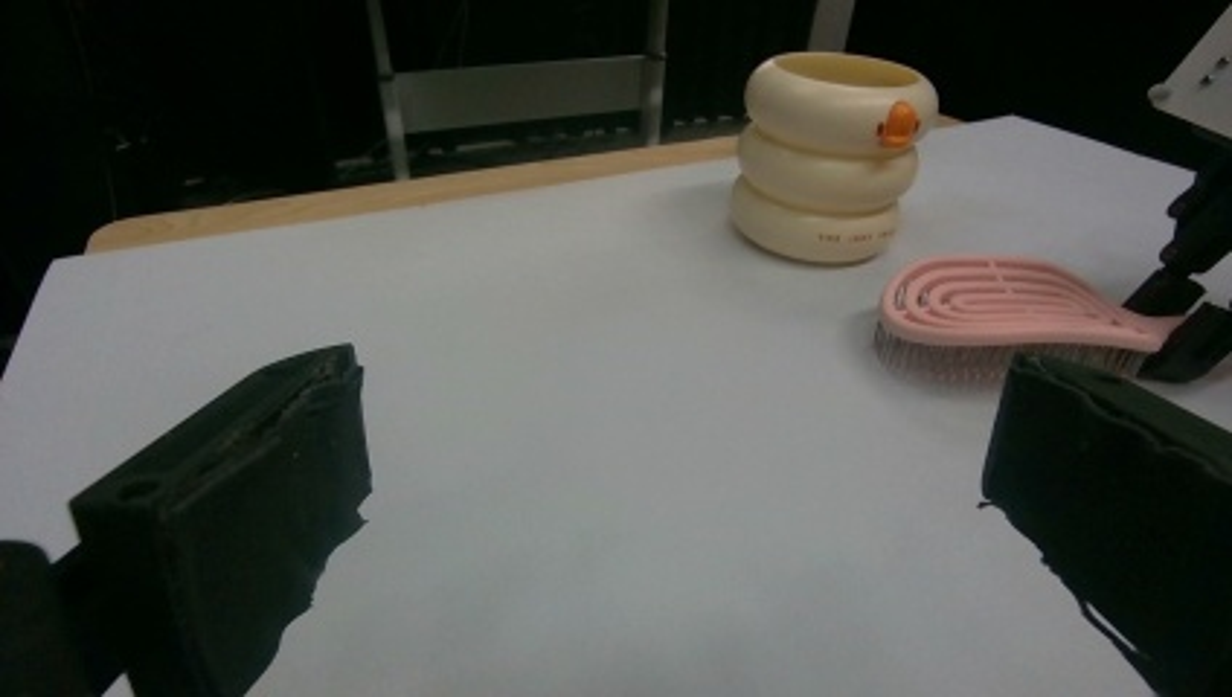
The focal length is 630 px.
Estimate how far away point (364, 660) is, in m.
0.175
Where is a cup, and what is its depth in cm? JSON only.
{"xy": [841, 108], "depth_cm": 31.5}
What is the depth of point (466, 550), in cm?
20.5
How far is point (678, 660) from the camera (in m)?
0.179
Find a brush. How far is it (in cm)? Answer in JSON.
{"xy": [971, 309], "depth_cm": 27.9}
